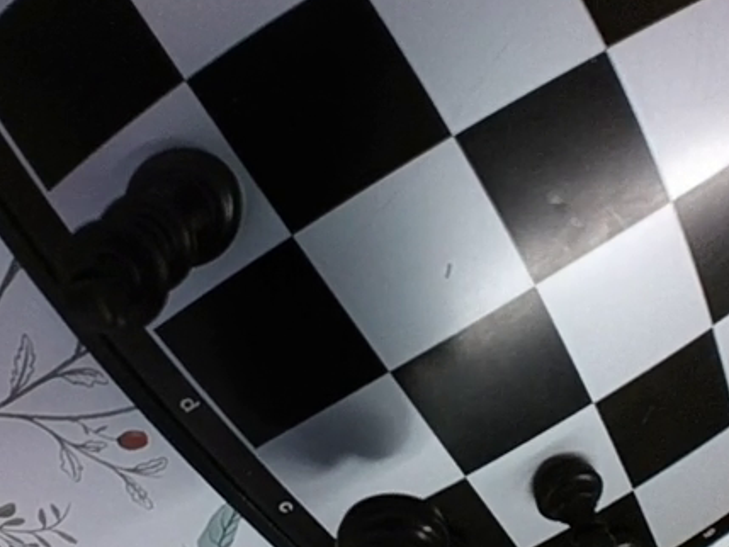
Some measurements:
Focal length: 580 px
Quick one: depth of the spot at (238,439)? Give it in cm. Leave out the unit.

11.0

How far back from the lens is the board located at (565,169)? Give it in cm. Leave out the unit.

9.6

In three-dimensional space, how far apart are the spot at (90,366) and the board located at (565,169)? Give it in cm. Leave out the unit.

10.8

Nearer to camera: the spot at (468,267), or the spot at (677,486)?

spot at (468,267)

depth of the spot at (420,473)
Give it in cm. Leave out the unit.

11.6

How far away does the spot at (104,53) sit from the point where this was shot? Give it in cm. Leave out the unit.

8.5

